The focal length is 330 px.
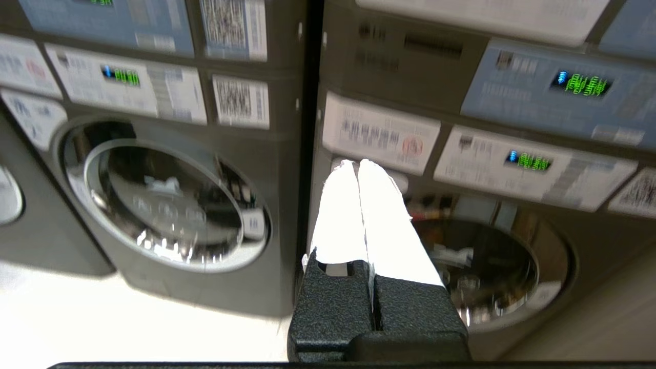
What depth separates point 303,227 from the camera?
0.903 m

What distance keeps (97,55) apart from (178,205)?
404 millimetres

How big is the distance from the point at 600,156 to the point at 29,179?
1.327 metres

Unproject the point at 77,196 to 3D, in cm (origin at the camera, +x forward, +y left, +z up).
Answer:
(91.0, 69.2, -3.0)

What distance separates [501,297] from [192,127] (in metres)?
0.845

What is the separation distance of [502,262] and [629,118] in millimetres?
394

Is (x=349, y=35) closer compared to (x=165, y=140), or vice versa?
(x=349, y=35)

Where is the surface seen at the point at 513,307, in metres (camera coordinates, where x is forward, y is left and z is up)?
(0.862, -0.481, -0.318)

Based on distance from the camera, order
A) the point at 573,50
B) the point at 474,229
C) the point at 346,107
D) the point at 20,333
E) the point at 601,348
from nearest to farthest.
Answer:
the point at 573,50 < the point at 346,107 < the point at 474,229 < the point at 601,348 < the point at 20,333

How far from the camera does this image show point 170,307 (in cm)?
125.8

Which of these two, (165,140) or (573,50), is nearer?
(573,50)

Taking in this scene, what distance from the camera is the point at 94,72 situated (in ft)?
1.975

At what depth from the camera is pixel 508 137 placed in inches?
20.07

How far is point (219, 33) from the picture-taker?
0.518m

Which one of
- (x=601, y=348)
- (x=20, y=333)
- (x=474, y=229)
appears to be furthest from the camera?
(x=20, y=333)

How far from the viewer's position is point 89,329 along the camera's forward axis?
1.182m

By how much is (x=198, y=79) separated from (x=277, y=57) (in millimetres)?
152

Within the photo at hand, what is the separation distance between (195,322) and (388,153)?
1.044 meters

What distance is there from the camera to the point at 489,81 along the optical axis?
0.458m

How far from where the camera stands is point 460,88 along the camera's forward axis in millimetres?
476

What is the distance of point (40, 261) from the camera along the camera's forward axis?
4.107ft

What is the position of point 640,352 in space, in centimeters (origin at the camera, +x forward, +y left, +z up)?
(81.1, -76.2, -40.9)

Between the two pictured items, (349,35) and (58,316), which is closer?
(349,35)
